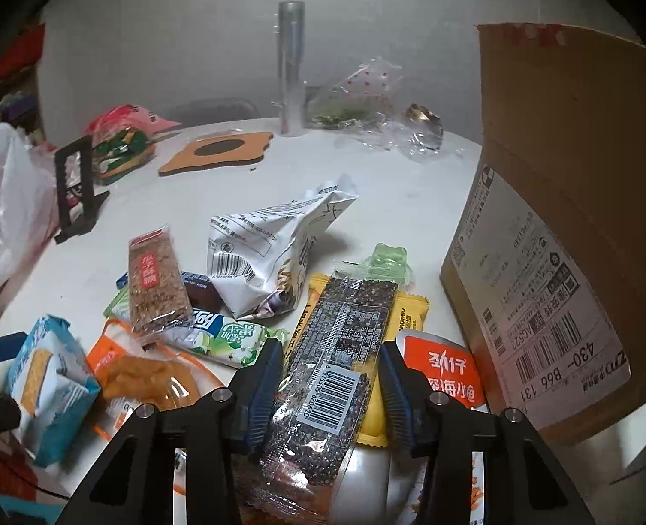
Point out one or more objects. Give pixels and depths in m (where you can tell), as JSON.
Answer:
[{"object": "clear-wrapped black sesame bar", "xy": [332, 365]}, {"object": "white crumpled bag", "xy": [276, 254], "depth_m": 0.155}, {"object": "foil roll", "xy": [291, 99], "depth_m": 0.447}, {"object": "open cardboard box", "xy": [563, 228]}, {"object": "toast-shaped coaster", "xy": [218, 153], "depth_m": 0.402}, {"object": "brown seed bar", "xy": [156, 284], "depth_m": 0.149}]

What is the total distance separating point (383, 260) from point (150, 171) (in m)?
0.451

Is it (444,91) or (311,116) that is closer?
(311,116)

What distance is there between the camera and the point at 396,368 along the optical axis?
94 millimetres

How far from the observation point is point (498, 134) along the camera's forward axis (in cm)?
10.1

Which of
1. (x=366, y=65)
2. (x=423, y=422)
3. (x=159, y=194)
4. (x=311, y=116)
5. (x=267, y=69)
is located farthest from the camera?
(x=267, y=69)

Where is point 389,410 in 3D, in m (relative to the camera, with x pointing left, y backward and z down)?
(-0.026, -0.088, 0.057)

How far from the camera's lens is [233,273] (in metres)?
0.152

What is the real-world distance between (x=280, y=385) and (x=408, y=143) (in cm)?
46.1

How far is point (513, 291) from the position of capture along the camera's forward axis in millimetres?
102

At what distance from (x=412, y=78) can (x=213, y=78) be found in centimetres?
85.5

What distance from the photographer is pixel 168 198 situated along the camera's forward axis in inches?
11.78

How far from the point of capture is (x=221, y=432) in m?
0.059

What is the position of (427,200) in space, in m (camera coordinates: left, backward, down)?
(-0.125, -0.295, -0.075)

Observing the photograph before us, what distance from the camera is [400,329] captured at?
0.138m

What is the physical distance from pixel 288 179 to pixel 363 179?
97 mm

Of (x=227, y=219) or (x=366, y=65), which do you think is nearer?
(x=227, y=219)

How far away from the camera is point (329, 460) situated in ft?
0.271
